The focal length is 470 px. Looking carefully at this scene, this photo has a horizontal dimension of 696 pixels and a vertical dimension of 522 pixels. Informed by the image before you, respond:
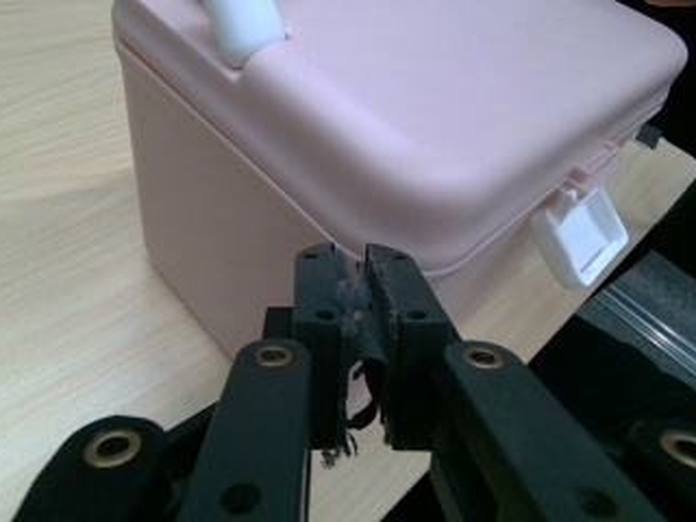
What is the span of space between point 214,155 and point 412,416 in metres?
0.11

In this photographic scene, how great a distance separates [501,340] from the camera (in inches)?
11.13

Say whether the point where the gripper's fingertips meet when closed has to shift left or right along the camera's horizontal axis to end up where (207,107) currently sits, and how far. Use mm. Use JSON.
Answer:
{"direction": "left", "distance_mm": 44}

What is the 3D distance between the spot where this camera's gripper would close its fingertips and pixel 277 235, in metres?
0.04

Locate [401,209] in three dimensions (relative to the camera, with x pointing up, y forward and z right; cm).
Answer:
(1.2, 11.5, 1.2)

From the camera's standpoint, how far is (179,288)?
237 mm

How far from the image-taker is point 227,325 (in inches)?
8.35

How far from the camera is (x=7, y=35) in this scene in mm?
365

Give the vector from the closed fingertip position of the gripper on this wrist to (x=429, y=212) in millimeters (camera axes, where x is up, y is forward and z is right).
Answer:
(19, 1, 19)

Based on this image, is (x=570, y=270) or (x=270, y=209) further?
(x=570, y=270)

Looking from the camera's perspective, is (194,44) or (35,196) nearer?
(194,44)

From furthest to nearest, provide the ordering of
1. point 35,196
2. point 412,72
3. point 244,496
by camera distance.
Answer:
point 35,196, point 412,72, point 244,496

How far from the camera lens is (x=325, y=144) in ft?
0.38

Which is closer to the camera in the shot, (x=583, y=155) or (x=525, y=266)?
(x=583, y=155)

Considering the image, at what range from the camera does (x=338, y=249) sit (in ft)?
0.37

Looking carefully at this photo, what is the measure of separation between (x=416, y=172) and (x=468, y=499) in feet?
0.23

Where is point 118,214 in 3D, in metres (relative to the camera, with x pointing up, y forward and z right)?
(0.028, 0.273, -0.138)

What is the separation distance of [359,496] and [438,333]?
158 mm

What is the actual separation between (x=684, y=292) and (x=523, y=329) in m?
1.45

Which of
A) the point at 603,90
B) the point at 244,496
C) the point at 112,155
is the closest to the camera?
the point at 244,496

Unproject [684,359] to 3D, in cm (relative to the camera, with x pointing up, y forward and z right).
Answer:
(-25.5, 128.0, 86.2)

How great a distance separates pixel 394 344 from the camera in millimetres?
78

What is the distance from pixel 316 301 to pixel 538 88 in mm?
94

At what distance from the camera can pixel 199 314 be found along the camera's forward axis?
9.14 inches

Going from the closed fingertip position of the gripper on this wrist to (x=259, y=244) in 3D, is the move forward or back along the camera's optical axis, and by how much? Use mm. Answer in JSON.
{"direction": "forward", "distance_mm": 43}

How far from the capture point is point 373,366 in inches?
3.12
